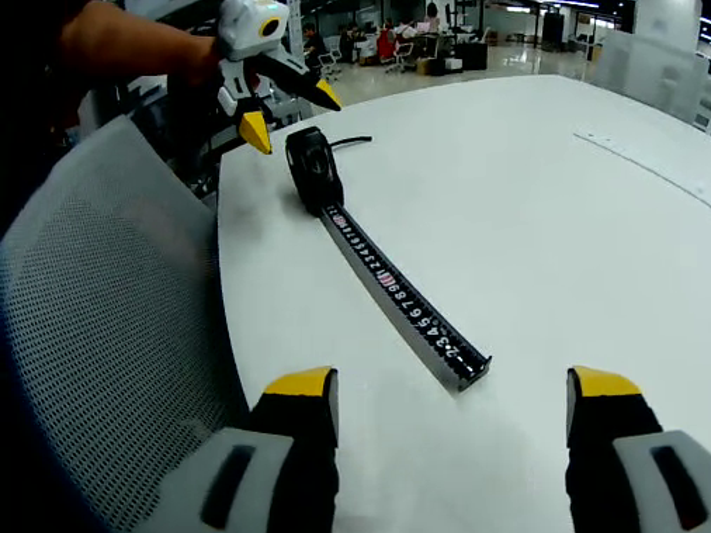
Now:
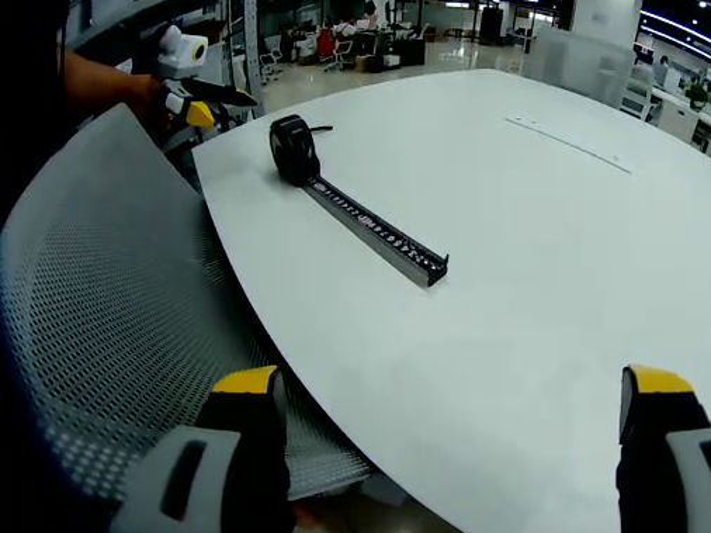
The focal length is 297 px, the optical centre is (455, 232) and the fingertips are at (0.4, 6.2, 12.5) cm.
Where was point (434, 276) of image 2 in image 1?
[469, 378]
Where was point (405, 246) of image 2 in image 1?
[433, 329]
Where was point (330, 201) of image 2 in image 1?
[348, 244]
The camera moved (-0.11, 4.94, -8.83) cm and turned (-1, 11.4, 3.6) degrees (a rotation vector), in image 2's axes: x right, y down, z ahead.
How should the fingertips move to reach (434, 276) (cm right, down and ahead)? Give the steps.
Match in image 1: (469, 378)
Lens distortion: too large to triangulate
Depth ≈ 25.5 cm
Right of the camera = (x − centre x) × depth ÷ focal length = (434 − 455) × 25.5 ÷ 297 = -1.8 cm
Down from the camera = (y − centre y) × depth ÷ focal length = (276 − 232) × 25.5 ÷ 297 = 3.8 cm
Offset = (right, down, depth) − fingertips = (-1.8, 3.8, 25.5) − (0.4, 6.2, 12.5) = (-2.2, -2.4, 13.0) cm
Would the fingertips close on that exact spot? no
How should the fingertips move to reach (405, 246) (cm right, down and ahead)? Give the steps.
Match in image 1: (433, 329)
Lens distortion: small
Corrected for the turn = (433, 329) rotated by (1, -11.4, -3.6) degrees = (378, 330)
Shift in y = 330 − 246 = 84 px
Pixels from centre = 330 − 232 = 98 px
Depth = (focal length × move down − pixels from centre × move ahead) ÷ shift = (297 × 4.94 − 98 × (-8.83)) ÷ 84 = (1467.18 − (-865.34)) ÷ 84 = 2332.52 ÷ 84 = 27.8 cm
Right of the camera = (x − centre x) × depth ÷ focal length = (405 − 455) × 27.8 ÷ 297 = -4.7 cm
Down from the camera = (y − centre y) × depth ÷ focal length = (246 − 232) × 27.8 ÷ 297 = 1.3 cm
Offset = (right, down, depth) − fingertips = (-4.7, 1.3, 27.8) − (0.4, 6.2, 12.5) = (-5.1, -4.9, 15.3) cm
Would the fingertips close on that exact spot? no
